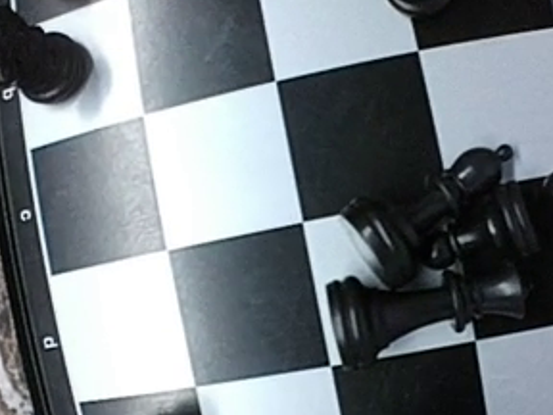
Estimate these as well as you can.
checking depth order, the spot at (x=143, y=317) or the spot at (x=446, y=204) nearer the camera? the spot at (x=446, y=204)
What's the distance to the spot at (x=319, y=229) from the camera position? 14.0 cm
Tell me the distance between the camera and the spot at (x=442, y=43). 13.6 cm
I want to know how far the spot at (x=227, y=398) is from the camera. 14.3 cm
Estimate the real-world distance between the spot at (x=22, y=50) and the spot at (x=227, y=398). 9.0 cm
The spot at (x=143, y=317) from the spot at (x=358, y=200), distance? 5.8 cm
